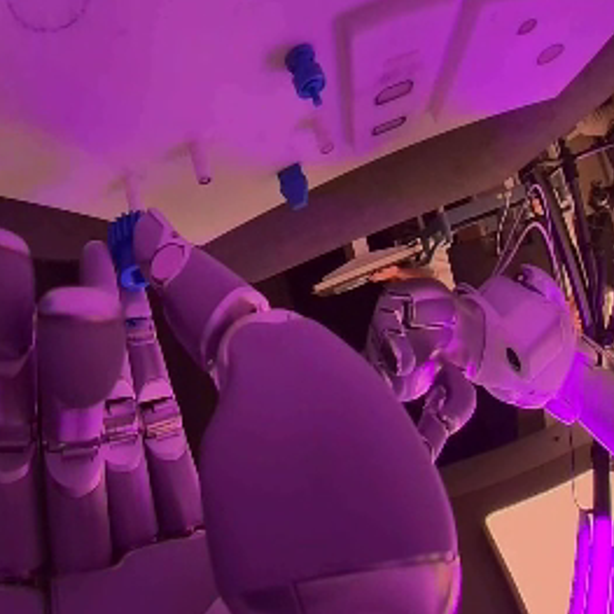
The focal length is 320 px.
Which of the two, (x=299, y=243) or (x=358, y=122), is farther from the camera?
(x=299, y=243)

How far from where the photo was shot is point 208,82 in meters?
0.12

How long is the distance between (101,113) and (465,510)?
2.83 m

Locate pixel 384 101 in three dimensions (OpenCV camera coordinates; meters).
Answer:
(0.051, -0.098, 0.181)

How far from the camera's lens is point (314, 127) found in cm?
19.3

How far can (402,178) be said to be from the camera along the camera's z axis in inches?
14.78

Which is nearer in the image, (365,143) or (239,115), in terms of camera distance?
(239,115)

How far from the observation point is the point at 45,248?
175mm

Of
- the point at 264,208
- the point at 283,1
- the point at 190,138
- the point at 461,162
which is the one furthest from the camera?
the point at 461,162

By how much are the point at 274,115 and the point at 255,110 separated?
0.045ft

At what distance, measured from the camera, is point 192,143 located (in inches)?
6.13

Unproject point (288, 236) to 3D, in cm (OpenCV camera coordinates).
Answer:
(-2.5, -7.9, 44.9)

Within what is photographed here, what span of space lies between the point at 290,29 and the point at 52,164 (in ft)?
0.38

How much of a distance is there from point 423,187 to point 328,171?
0.792ft

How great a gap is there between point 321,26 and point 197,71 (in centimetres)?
5.4

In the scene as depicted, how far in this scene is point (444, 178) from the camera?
44.3 cm

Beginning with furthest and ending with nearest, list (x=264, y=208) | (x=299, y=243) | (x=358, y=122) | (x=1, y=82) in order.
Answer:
(x=299, y=243)
(x=264, y=208)
(x=358, y=122)
(x=1, y=82)

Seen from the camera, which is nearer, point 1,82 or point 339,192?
point 1,82

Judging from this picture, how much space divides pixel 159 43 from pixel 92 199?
9.8 centimetres

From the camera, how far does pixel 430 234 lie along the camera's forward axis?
5.010 ft

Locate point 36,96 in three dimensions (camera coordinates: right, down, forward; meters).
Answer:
(-0.088, -0.065, 0.075)

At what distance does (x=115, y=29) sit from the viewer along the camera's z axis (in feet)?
0.25

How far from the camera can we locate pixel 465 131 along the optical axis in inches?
11.66
